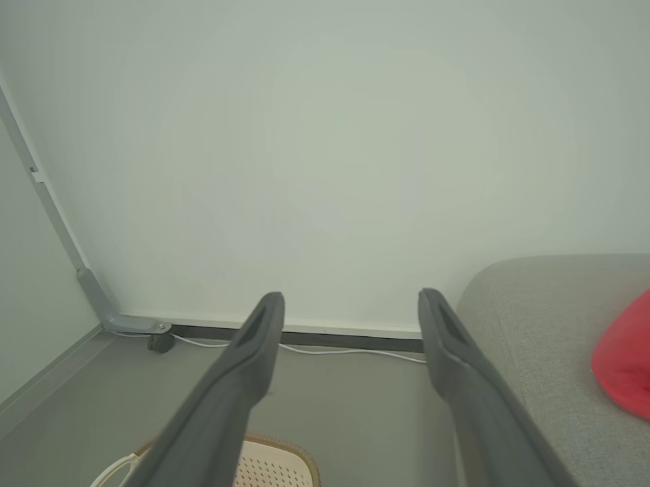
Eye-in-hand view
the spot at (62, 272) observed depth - 90.4 cm.
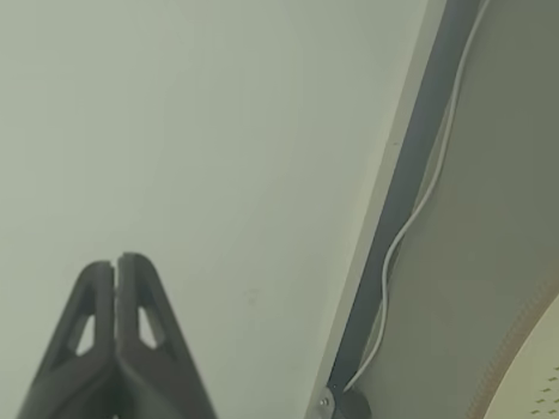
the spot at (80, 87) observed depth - 68.7 cm.
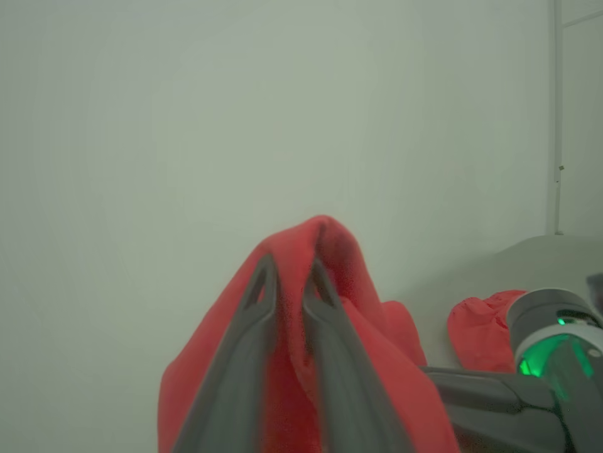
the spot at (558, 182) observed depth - 131.0 cm.
